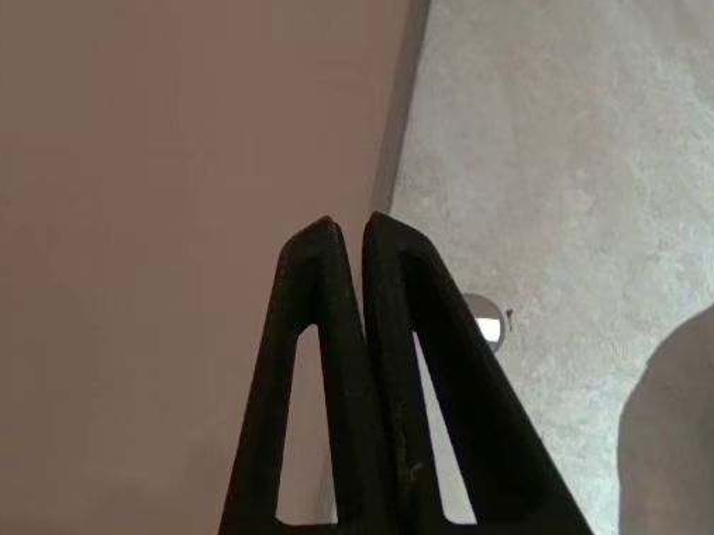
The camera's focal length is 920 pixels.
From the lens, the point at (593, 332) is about 29.8 inches away.
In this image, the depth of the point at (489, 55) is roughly 34.2 inches.
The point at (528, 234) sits 31.3 inches from the camera.
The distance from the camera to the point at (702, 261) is 30.3 inches.
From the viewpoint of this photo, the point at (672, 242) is 30.7 inches away.
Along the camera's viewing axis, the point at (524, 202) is 31.8 inches out.
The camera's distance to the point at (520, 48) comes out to 34.2 inches.
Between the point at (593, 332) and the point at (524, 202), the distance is 5.1 inches.
